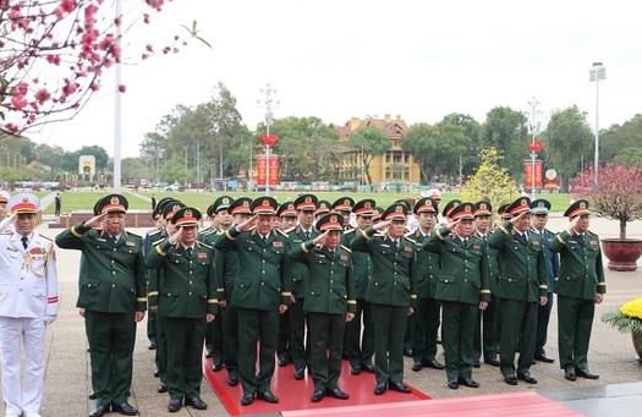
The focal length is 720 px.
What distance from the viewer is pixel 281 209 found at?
24.5 ft

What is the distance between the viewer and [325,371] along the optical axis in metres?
6.17

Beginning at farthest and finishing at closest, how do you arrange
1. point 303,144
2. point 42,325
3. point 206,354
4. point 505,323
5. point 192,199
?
point 303,144, point 192,199, point 206,354, point 505,323, point 42,325

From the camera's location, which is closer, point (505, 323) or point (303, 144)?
point (505, 323)

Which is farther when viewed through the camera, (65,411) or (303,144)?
(303,144)

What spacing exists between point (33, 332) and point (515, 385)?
13.6 feet

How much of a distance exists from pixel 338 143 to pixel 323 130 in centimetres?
220

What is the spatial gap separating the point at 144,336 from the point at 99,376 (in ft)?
10.9

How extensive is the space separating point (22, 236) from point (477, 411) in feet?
12.5

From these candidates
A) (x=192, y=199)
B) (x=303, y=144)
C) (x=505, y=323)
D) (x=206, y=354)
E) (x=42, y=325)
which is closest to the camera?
(x=42, y=325)

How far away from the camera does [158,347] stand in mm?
6575

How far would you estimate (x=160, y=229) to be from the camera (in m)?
7.23

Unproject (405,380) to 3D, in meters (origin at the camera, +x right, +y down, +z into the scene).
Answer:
(0.80, 1.63, 6.81)

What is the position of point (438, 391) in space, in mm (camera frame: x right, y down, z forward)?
(1045, 1631, 6389)

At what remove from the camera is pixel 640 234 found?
26.9m

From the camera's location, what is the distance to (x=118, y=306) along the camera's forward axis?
5.66 m

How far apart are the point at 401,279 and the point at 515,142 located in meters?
75.7

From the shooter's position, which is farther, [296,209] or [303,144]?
[303,144]

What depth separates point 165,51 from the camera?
338 centimetres

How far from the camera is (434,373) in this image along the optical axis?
23.3 ft

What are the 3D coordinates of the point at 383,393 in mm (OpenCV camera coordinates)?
(547, 1618, 6314)

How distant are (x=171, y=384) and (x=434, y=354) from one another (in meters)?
2.84

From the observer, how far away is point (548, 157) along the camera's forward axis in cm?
7644
